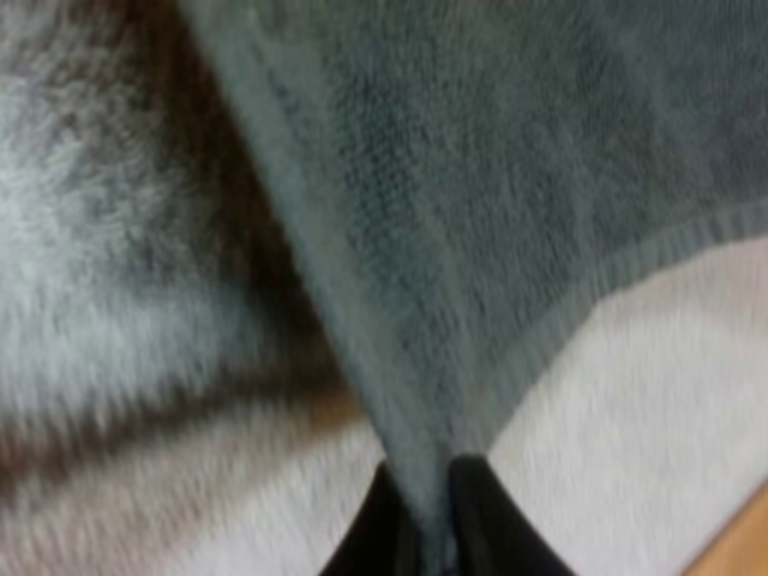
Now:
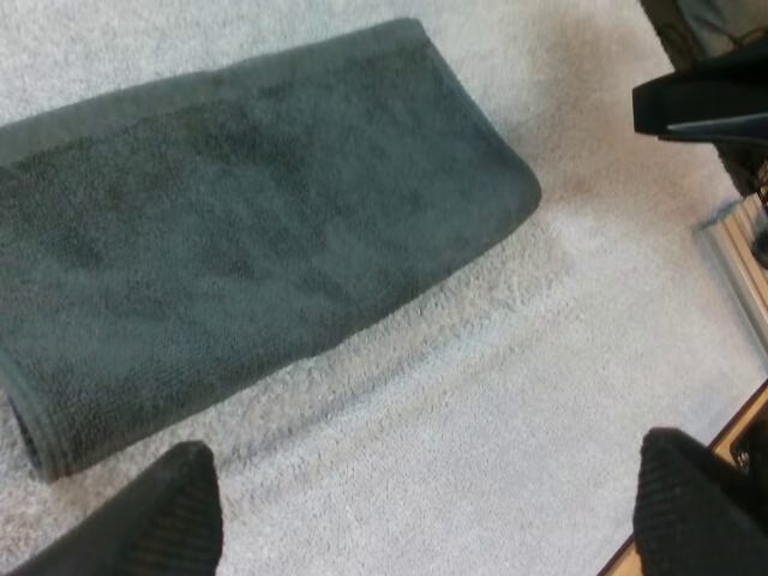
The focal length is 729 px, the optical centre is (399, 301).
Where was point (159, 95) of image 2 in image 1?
out of view
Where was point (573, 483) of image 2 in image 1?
[712, 394]
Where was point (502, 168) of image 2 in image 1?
out of view
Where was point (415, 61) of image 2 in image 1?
out of view
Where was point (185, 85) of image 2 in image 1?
out of view
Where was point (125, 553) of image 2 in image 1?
on the gripper
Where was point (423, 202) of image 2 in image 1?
out of view
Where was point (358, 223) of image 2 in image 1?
out of view
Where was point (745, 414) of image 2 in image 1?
out of view
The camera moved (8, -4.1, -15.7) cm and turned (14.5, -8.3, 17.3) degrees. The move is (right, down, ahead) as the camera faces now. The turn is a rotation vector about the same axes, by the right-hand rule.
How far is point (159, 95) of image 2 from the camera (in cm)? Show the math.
Same point in image 1: out of view, so can't triangulate
Depth ≈ 33.2 cm
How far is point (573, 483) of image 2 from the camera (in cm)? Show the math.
Same point in image 1: (712, 394)
Lens distortion: small
Without the rotation = (712, 394) rotated by (-14.5, 8.3, -17.3) degrees = (912, 474)
Disparity in x = 912 − 573 = 339 px
Pixels from centre = 912 − 399 = 513 px
Depth = (focal length × move right − pixels from centre × move ahead) ÷ disparity = (729 × 8 − 513 × (-15.7)) ÷ 339 = (5832 − (-8054.1)) ÷ 339 = 13886.1 ÷ 339 = 41.0 cm
